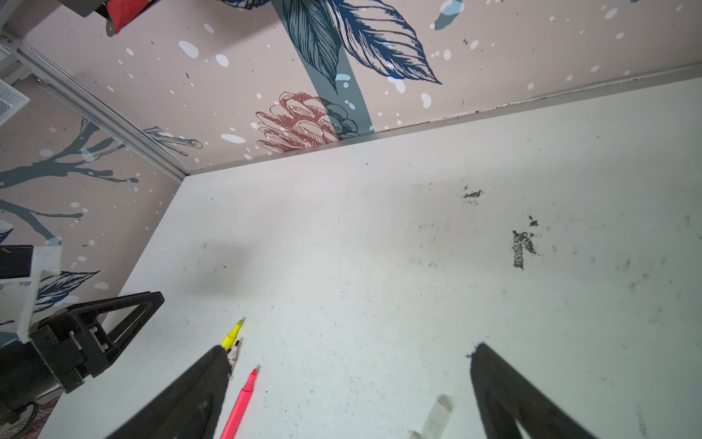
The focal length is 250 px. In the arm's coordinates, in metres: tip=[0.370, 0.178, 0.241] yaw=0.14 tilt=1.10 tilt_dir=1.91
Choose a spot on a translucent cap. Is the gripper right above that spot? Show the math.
Translucent cap: at (436, 415)
Spot straight below the gripper: (426, 385)
Gap right in the image ≈ 0.006 m
Gap up in the image ≈ -0.025 m
Image right, in the arm's axes = (cos(yaw), sin(yaw)) = (cos(0.14), sin(0.14)) = (0.990, 0.140)
Image up, in the arm's axes = (-sin(yaw), cos(yaw)) = (-0.140, 0.990)
Move = gap right × image right + gap up × image up = 0.006 × (0.990, 0.140) + (-0.025) × (-0.140, 0.990) = (0.009, -0.024) m
Target = tip + move = (0.370, 0.178) + (0.009, -0.024) = (0.379, 0.154) m
Length of the move = √(0.009² + (-0.024)²) = 0.026 m
Lined up (within 0.02 m)? 0.026 ≥ 0.02, so no
